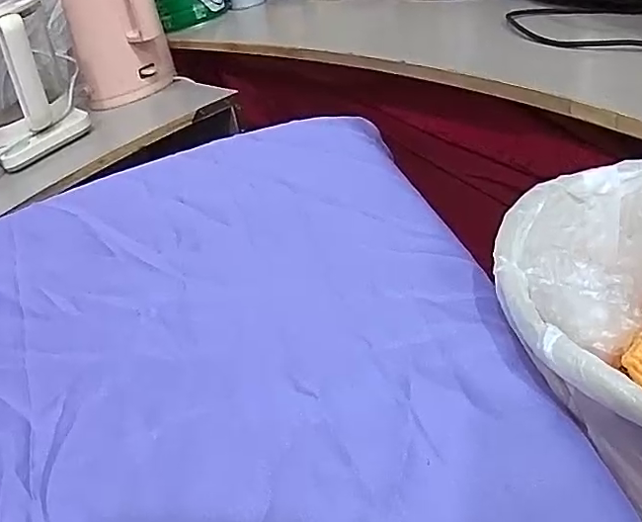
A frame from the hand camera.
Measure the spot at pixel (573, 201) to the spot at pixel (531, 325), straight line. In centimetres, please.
approx 14.7 cm
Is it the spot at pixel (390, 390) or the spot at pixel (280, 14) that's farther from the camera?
Farther: the spot at pixel (280, 14)
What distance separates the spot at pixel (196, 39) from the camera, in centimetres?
It's about 90.7 cm away.
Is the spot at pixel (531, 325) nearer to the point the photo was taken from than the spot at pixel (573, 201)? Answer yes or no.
Yes.
